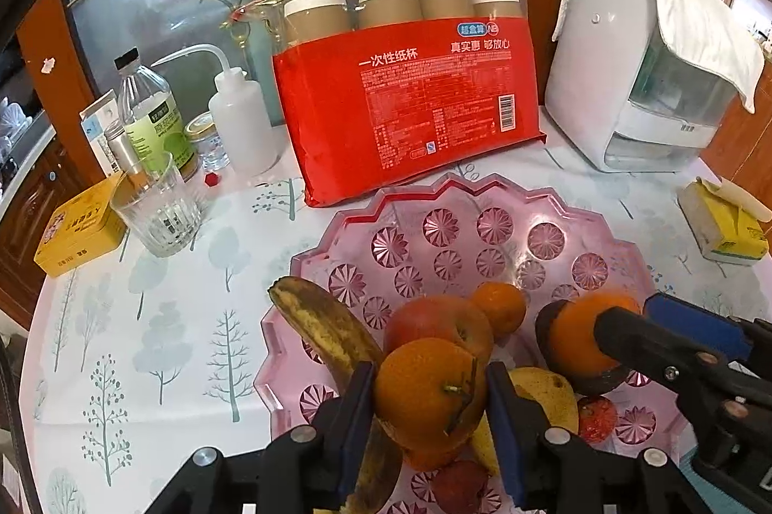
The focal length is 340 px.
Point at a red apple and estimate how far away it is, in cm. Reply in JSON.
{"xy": [427, 315], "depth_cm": 19.5}
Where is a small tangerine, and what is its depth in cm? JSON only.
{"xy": [501, 304], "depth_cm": 22.9}
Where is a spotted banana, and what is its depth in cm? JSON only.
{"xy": [323, 321], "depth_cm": 17.1}
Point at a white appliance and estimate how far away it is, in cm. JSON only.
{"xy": [640, 69], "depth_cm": 23.5}
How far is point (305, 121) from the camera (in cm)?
24.4
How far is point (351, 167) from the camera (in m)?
0.280
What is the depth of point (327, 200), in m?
0.299
